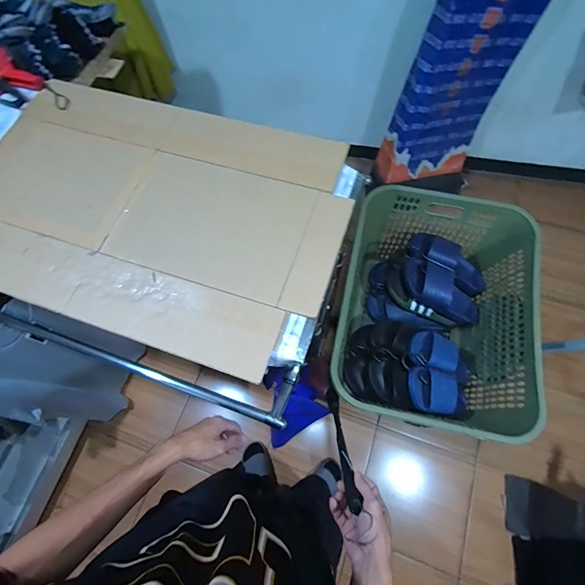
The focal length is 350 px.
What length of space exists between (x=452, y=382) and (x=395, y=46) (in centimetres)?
150.9

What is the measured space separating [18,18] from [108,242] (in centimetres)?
71.7

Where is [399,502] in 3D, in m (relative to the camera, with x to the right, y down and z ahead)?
(0.417, 0.823, 1.353)

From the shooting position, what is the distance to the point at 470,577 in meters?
1.213

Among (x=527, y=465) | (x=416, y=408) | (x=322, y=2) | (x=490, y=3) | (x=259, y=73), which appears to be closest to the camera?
(x=416, y=408)

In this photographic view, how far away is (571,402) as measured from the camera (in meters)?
1.363

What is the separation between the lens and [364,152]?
1.969 metres

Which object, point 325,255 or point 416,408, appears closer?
point 325,255

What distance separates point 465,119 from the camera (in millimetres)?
1508

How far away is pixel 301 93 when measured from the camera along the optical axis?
6.321 feet

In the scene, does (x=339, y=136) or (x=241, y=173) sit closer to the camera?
(x=241, y=173)

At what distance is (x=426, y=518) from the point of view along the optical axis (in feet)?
4.358

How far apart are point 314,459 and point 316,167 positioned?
119.8 cm

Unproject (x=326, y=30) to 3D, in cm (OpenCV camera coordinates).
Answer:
(16.7, -126.6, 167.2)

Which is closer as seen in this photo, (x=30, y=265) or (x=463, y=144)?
(x=30, y=265)

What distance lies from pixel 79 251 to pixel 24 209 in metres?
0.191

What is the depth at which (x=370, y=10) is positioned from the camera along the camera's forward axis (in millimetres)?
1521

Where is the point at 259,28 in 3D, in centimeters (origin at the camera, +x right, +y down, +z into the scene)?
(-16.2, -130.9, 171.7)

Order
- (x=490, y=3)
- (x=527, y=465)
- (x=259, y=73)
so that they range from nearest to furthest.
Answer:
(x=490, y=3)
(x=527, y=465)
(x=259, y=73)

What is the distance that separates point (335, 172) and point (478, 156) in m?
1.425

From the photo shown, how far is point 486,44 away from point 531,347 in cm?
115.7

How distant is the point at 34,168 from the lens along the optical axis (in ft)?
2.476

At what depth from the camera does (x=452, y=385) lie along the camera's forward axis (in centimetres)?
81.4
